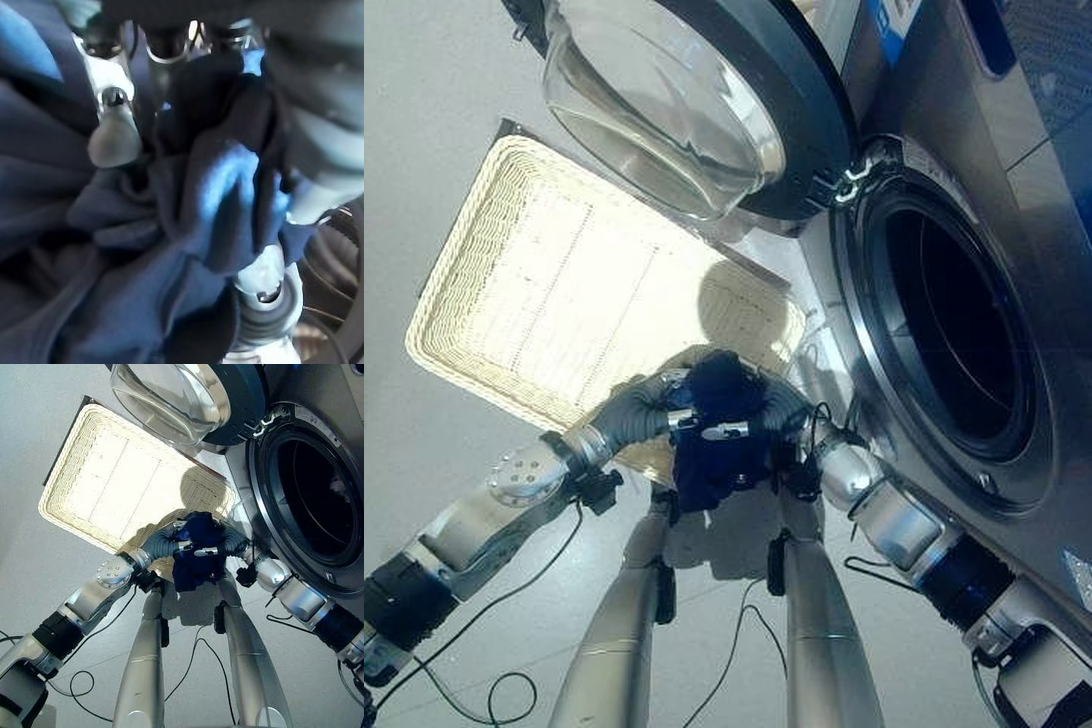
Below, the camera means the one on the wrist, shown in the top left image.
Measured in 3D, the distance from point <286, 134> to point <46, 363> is 11cm.
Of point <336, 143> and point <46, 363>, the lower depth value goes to point <336, 143>.
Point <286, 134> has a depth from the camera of 8cm.
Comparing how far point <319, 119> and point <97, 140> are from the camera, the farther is point <97, 140>.
